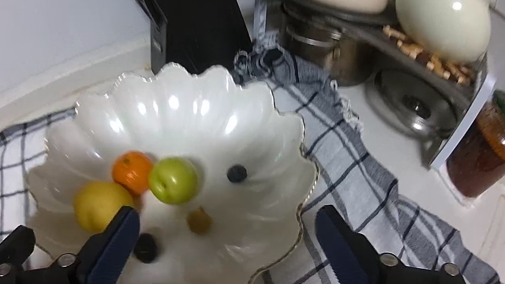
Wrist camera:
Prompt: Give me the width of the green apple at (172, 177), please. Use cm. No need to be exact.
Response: 5 cm

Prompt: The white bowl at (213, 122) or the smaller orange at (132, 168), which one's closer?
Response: the smaller orange

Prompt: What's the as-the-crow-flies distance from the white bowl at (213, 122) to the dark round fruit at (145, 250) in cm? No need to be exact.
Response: 18 cm

